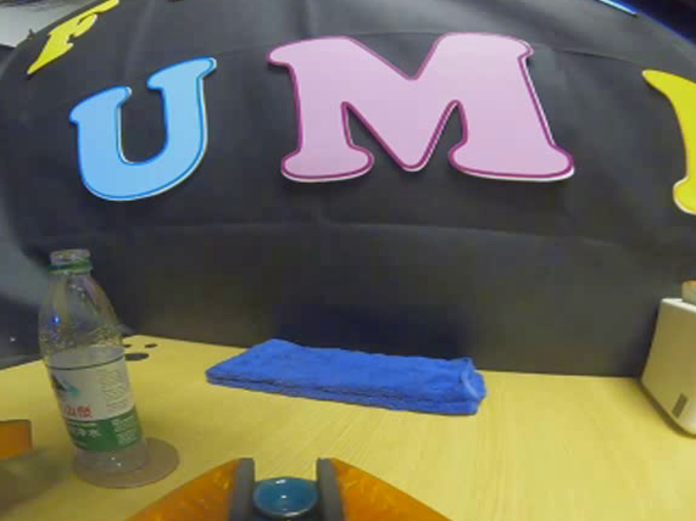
quick q: point <304, 261> farther from cam than point <371, 453>? Yes or no?
Answer: yes
Point <485, 320> to point <371, 453>, how far?
Answer: roughly 10.9 inches
Work out how far point <148, 348> is from the camera's viewpoint.
Answer: roughly 22.0 inches
Depth estimate for point <99, 373>, please.
Answer: roughly 7.5 inches
What's the distance from my viewpoint to point <485, 320>?
Answer: roughly 18.6 inches
How far does point <532, 371> lie from the point of view of this shot?
Answer: roughly 18.4 inches
